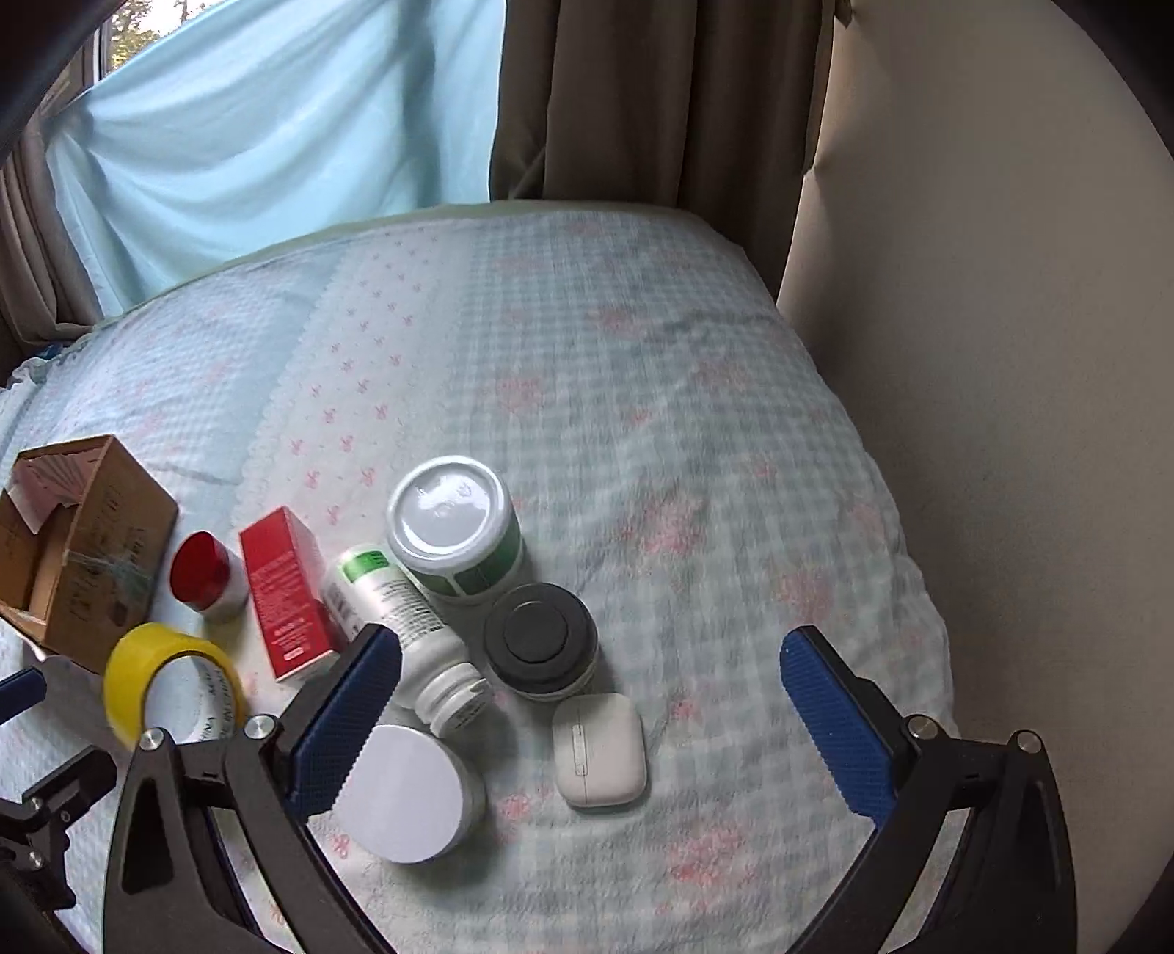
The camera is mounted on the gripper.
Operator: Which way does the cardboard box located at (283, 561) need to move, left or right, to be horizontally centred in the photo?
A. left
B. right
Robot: B.
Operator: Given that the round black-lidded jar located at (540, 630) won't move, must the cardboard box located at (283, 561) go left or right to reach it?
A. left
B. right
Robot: B.
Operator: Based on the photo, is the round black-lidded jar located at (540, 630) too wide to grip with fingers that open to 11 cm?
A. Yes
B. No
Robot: B.
